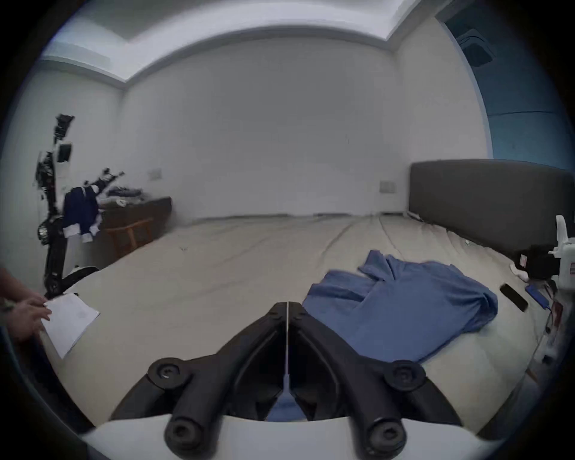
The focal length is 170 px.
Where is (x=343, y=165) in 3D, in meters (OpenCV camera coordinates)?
(0.456, -0.538, 1.298)

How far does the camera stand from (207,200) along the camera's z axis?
139.0cm

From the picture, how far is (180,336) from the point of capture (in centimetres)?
25.8

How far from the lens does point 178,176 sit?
1.320 metres

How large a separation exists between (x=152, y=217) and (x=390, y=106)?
232.5 cm

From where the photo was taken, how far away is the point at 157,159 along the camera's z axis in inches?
49.81

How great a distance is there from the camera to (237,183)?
53.16 inches

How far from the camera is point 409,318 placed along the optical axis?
0.917ft

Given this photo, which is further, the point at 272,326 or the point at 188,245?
the point at 188,245

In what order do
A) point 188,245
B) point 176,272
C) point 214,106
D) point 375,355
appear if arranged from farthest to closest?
point 214,106
point 188,245
point 176,272
point 375,355

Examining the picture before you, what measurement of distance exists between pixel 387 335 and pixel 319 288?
0.203 m

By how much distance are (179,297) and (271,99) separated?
1.497 m

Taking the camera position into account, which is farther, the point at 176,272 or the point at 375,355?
the point at 176,272

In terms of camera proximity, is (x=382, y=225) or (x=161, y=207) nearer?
(x=382, y=225)

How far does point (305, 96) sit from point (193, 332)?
5.319ft

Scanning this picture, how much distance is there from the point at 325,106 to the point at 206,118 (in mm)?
1026

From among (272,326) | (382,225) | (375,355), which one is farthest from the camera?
(382,225)

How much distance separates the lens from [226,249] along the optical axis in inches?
27.91

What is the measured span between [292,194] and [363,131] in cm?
83.5

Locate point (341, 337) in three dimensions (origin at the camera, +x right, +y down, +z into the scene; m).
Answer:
(0.101, 0.199, 0.269)

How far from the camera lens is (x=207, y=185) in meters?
1.352

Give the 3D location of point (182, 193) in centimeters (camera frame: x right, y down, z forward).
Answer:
(-97.5, -34.5, 136.7)

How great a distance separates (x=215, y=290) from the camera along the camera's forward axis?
1.389 ft
